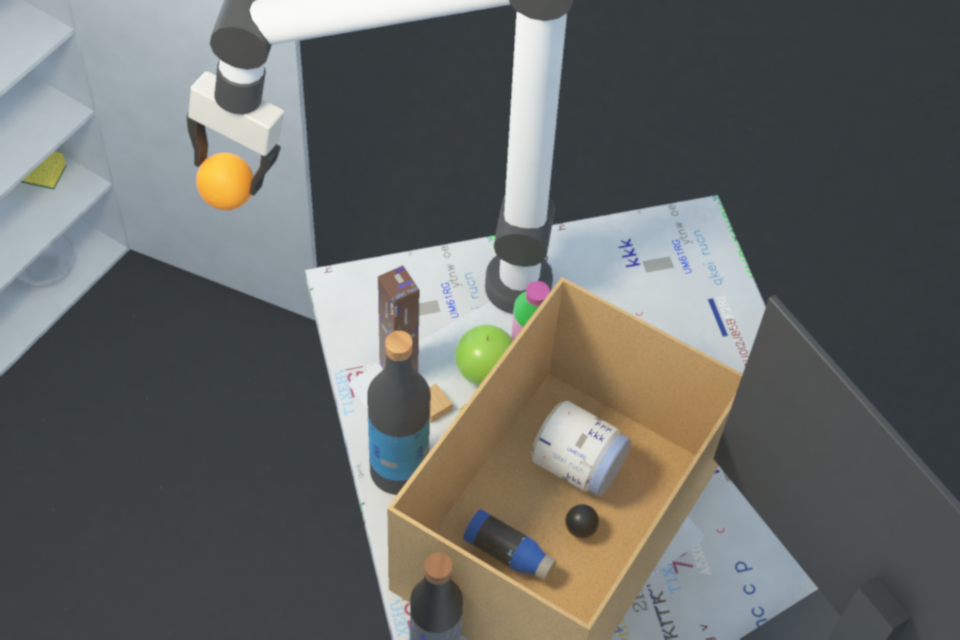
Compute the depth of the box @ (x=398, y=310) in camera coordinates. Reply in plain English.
6.3 feet, roughly.
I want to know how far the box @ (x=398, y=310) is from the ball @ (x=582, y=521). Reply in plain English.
Around 1.1 feet.
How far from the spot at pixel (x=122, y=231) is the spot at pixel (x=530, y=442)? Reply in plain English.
I'd say 4.9 feet.
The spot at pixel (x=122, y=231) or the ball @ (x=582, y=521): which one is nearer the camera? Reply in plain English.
The closer one is the ball @ (x=582, y=521).
